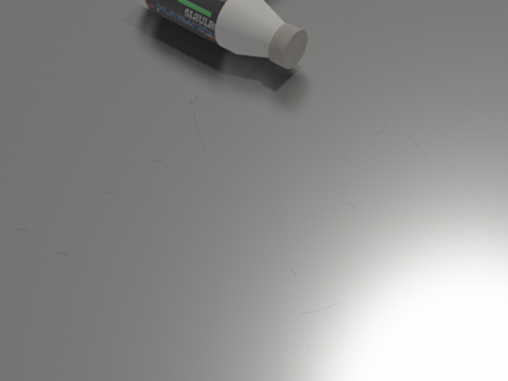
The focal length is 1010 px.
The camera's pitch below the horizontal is 50 degrees.
